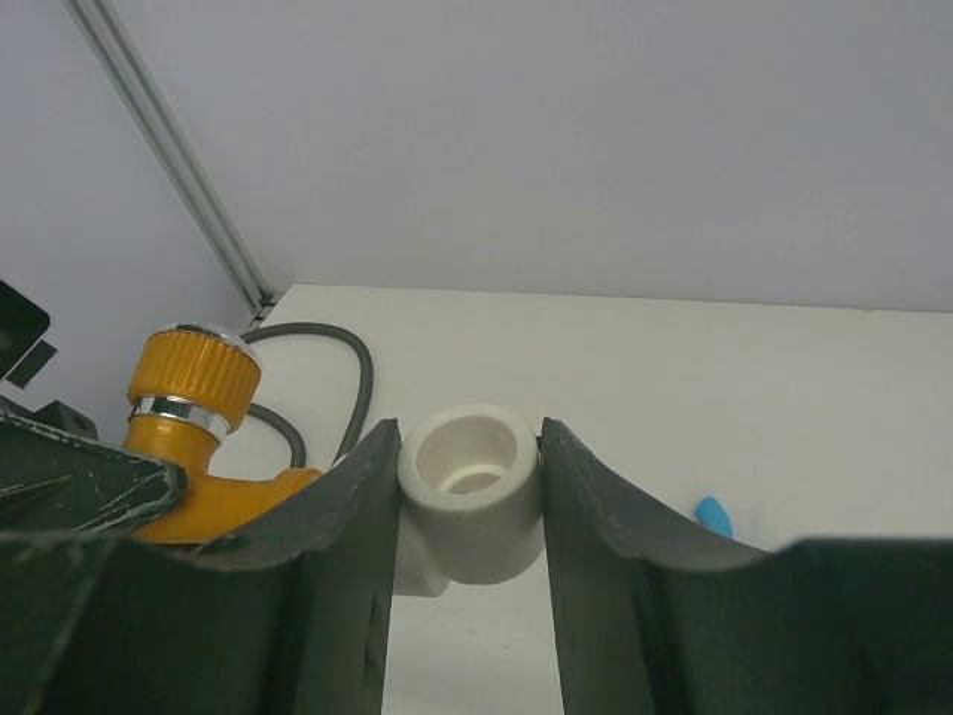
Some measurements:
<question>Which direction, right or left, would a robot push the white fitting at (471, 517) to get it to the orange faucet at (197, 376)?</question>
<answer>left</answer>
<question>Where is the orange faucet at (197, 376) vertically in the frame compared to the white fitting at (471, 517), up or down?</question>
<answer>up</answer>
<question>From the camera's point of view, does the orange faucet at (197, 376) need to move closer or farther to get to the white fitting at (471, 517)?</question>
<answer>closer</answer>
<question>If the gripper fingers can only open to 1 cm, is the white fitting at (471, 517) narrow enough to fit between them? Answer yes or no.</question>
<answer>no</answer>
